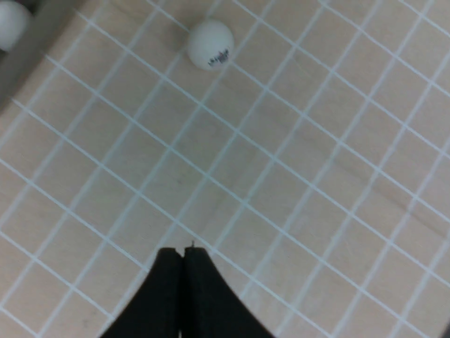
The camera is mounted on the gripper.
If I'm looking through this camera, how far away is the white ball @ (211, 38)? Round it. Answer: The white ball @ (211, 38) sits about 34 cm away.
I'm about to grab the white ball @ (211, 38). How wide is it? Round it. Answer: roughly 4 cm
